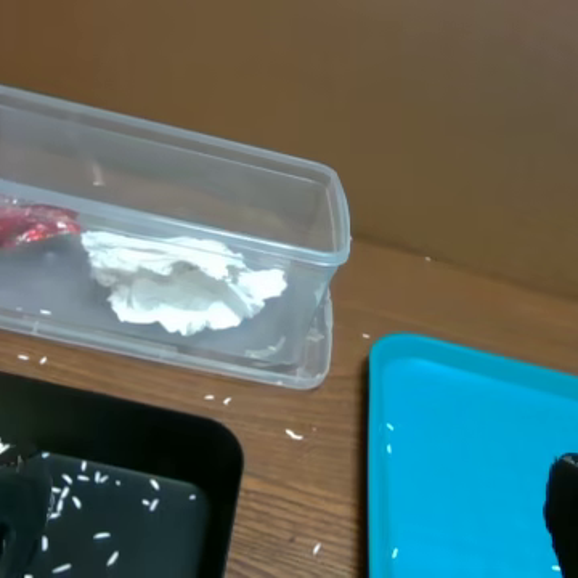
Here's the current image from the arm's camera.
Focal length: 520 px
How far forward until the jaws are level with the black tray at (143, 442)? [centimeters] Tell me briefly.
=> Looks like 13.5 cm.
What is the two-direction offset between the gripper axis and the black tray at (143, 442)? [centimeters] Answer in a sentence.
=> Move 8.0 cm left and 11.5 cm down.
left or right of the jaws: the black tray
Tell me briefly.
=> Left, no doubt.
